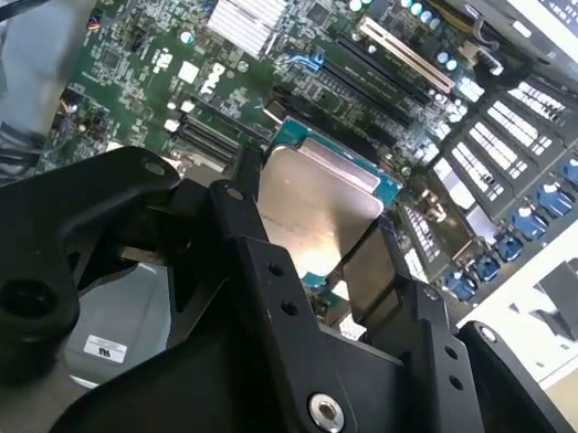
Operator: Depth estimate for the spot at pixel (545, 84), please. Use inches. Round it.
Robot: 12 in or so.
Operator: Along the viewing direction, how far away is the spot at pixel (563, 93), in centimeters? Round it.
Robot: Its depth is about 28 cm.
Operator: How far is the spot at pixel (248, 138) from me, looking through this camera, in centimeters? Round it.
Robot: 36 cm.
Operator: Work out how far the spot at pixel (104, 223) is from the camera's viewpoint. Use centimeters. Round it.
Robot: 9 cm or so.
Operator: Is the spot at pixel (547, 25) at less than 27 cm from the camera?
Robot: yes
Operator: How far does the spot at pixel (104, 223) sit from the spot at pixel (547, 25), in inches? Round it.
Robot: Approximately 8 in.
